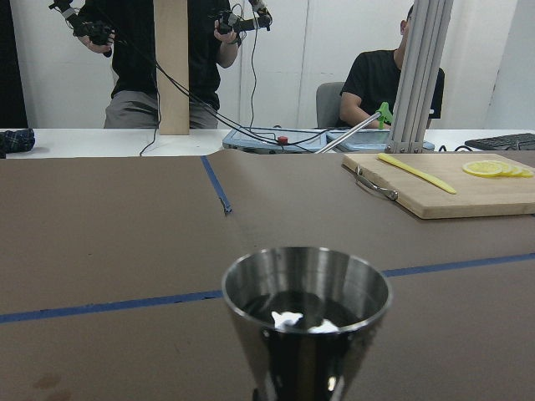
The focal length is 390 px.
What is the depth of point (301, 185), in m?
0.570
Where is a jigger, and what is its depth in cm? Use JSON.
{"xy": [307, 307], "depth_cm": 13.8}
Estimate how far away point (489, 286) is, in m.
0.352
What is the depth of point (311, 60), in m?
2.601
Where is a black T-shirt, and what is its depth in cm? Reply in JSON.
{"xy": [374, 75], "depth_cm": 184.5}
